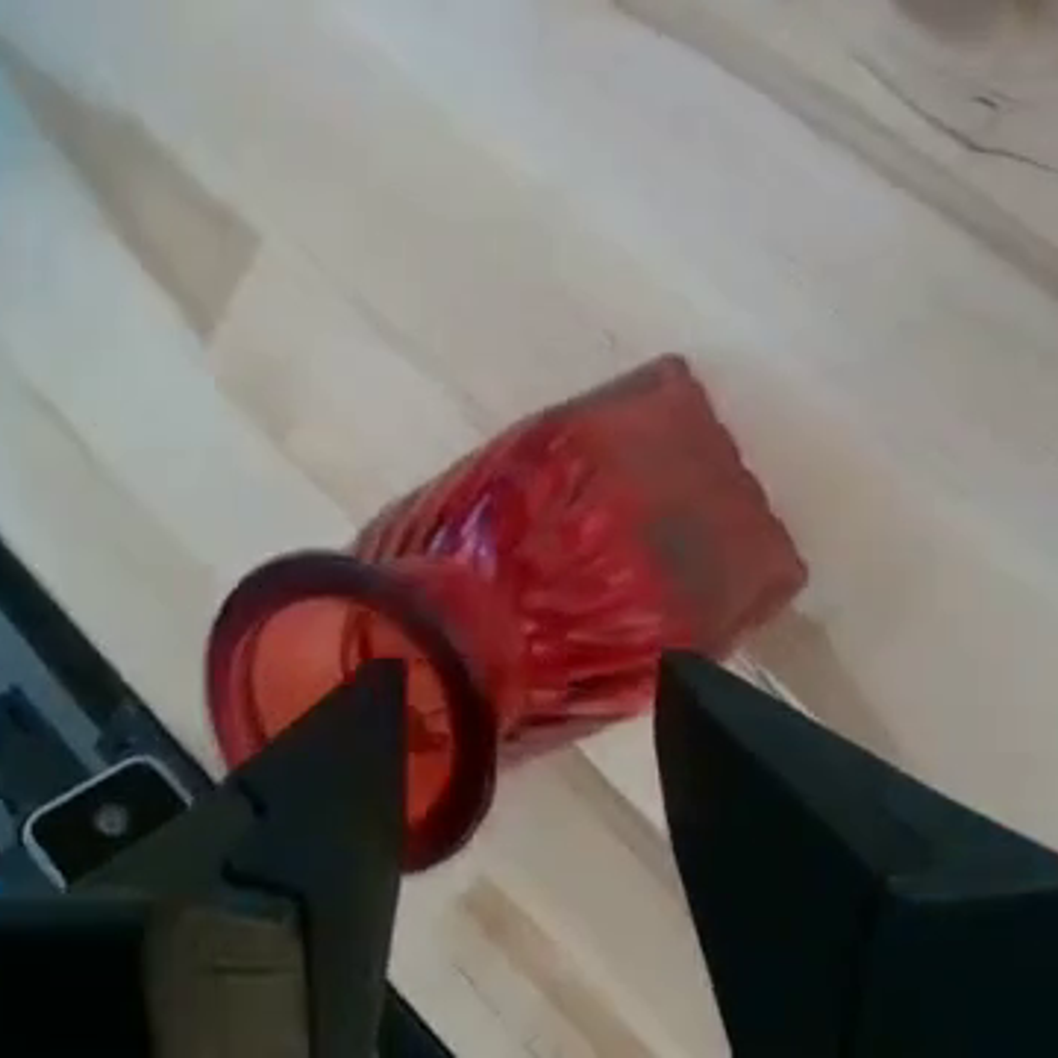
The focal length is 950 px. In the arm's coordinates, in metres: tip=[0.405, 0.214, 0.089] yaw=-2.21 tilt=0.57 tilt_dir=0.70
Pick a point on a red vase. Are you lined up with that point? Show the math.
Red vase: pixel (589, 574)
Spot straight below the gripper: (536, 692)
Gap right in the image ≈ -0.002 m
Gap up in the image ≈ 0.010 m
Image right, in the arm's axes = (cos(yaw), sin(yaw)) = (cos(-2.21), sin(-2.21)) = (-0.597, -0.803)
Image up, in the arm's axes = (-sin(yaw), cos(yaw)) = (0.803, -0.597)
Move = gap right × image right + gap up × image up = -0.002 × (-0.597, -0.803) + 0.010 × (0.803, -0.597) = (0.009, -0.004) m
Goal = tip + move = (0.405, 0.214) + (0.009, -0.004) = (0.414, 0.210) m
Length of the move = √(0.009² + (-0.004)²) = 0.010 m
Lined up (within 0.02 m)? 0.010 < 0.02, so yes
